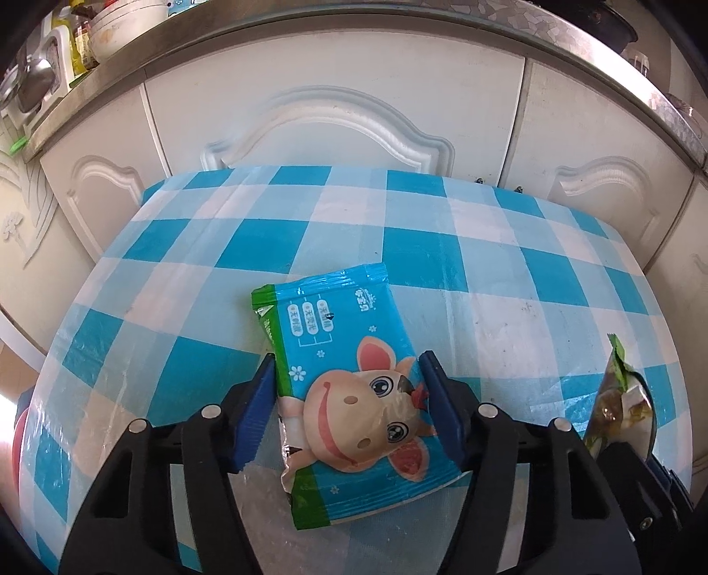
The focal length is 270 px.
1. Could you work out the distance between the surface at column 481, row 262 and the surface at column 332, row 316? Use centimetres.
11.6 cm
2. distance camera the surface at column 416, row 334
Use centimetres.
14.1 cm
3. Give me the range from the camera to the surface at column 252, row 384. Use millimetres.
93 mm
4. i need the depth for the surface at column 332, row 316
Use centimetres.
12.9 cm
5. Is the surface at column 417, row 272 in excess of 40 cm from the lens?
no
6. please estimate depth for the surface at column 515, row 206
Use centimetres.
22.8 cm
